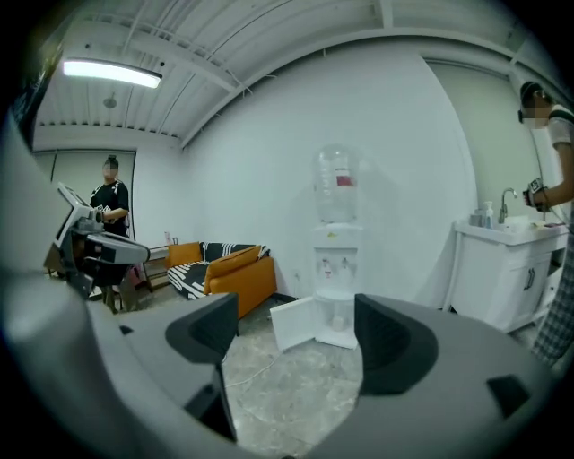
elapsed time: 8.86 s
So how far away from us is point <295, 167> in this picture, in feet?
3.9

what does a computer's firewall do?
filters network traffic to block unwanted connections

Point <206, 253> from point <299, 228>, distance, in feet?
5.3

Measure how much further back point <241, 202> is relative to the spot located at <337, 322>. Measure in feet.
2.4

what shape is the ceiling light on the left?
it's a long, narrow rectangle that looks a bit curved through the lens.

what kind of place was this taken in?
an indoor room with white walls

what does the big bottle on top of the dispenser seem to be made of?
clear plastic

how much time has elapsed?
8.86 seconds have elapsed.

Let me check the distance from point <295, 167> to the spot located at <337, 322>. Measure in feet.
4.3

